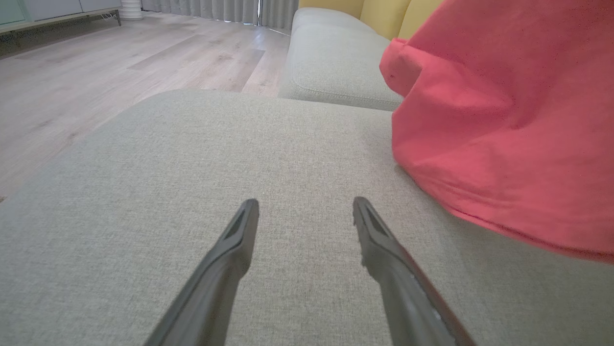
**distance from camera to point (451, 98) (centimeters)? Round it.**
22 centimeters

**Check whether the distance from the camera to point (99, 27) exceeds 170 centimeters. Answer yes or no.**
Yes

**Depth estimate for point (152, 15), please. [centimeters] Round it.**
294 centimeters

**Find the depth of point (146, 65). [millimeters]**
1518 millimeters

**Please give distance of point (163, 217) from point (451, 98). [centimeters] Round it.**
27 centimeters

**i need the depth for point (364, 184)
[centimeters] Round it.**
24 centimeters

